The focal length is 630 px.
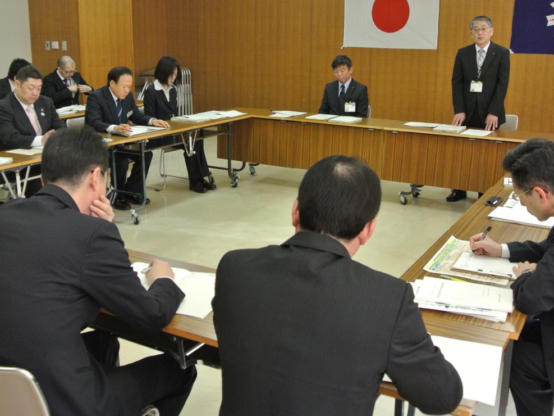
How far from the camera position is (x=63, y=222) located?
1.72 m

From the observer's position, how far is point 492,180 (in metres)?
5.34

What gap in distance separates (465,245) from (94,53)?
686 centimetres

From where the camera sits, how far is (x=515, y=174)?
212 centimetres

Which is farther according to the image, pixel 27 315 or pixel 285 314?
pixel 27 315

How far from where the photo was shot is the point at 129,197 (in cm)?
598

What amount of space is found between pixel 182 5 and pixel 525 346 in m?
8.86

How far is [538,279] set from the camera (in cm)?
195

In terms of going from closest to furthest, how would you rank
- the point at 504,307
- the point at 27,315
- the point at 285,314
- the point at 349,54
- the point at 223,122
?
1. the point at 285,314
2. the point at 27,315
3. the point at 504,307
4. the point at 223,122
5. the point at 349,54

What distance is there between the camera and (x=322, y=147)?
611cm

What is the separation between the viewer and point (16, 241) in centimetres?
172

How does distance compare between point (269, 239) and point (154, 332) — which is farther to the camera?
point (269, 239)

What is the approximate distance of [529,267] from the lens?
225 centimetres

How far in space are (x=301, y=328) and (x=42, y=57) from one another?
27.3ft

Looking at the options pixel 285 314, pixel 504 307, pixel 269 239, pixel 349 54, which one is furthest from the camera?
pixel 349 54

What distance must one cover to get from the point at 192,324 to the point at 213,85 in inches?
327

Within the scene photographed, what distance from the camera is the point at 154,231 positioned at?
513 centimetres

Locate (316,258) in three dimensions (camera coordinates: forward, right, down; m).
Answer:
(1.34, 0.08, 0.11)

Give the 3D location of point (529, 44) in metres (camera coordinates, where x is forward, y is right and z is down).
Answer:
(7.36, 3.02, -1.96)

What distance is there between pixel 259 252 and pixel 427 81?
7215mm

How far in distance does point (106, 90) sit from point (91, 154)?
3900mm

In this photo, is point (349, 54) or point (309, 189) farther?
point (349, 54)

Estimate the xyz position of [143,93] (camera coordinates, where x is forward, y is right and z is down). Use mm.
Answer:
(6267, -1325, -1146)
